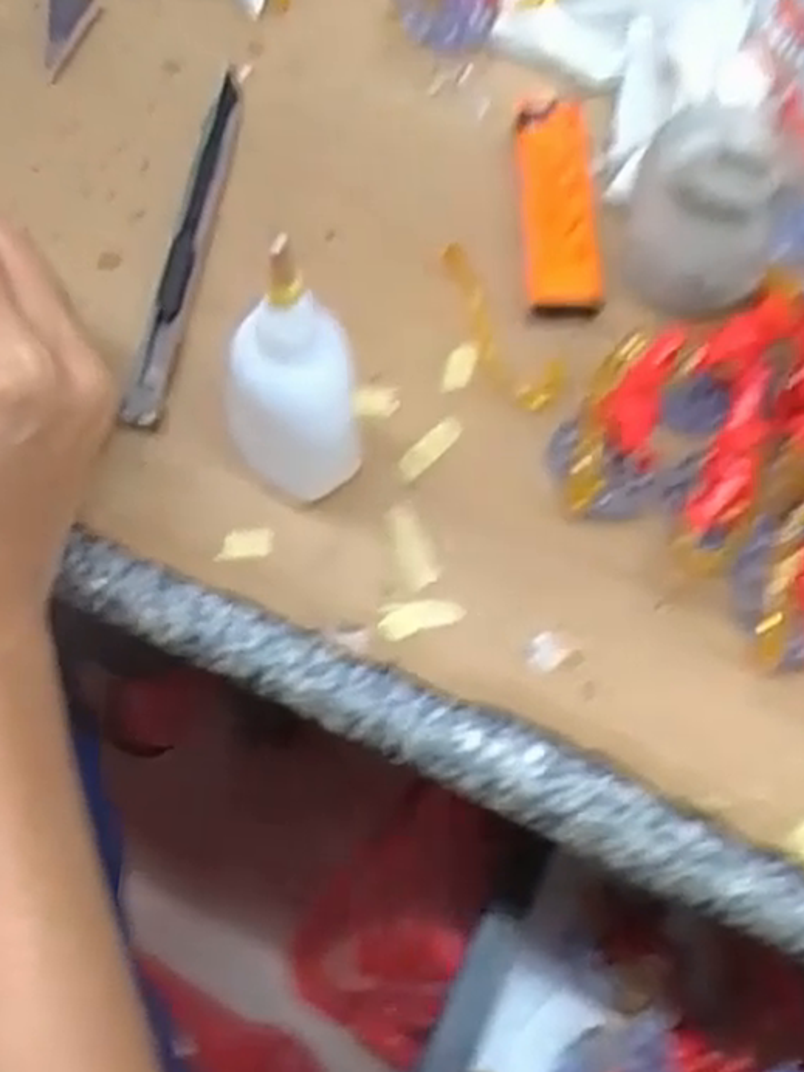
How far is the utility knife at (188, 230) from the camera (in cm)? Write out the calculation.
Edges: (244, 68), (137, 427)
Real size parallel to the image plane ~ 12.2 cm
Size in the image = sqrt((244 - 137)**2 + (427 - 68)**2) = 375 px
Focal length ~ 1210 px
Distance = focal length * real size / size in the image = 1210 * 12.2 / 375 = 39.4 cm
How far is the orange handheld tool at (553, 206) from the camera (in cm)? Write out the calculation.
Edges: (549, 100), (566, 312)
Real size parallel to the image plane ~ 6.8 cm
Size in the image = sqrt((566 - 549)**2 + (312 - 100)**2) = 213 px
Distance = focal length * real size / size in the image = 1210 * 6.8 / 213 = 38.6 cm
